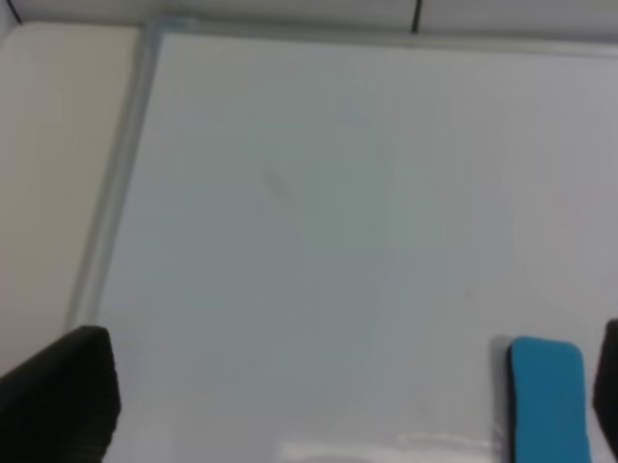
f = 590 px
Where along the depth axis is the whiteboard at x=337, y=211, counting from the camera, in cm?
43.8
